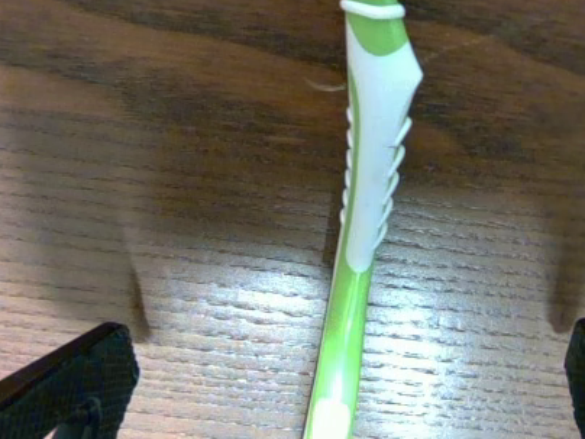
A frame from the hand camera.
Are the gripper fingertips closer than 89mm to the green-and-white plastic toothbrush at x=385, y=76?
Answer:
Yes
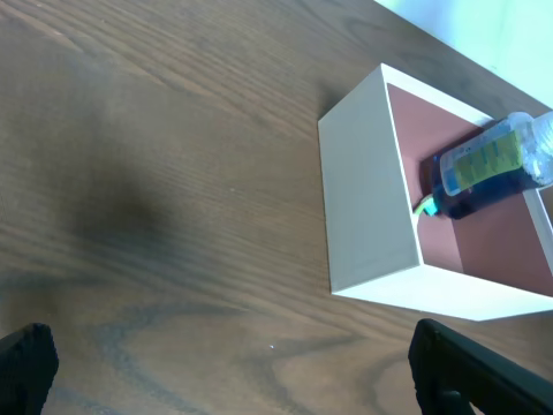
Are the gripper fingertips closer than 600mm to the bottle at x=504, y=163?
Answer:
Yes
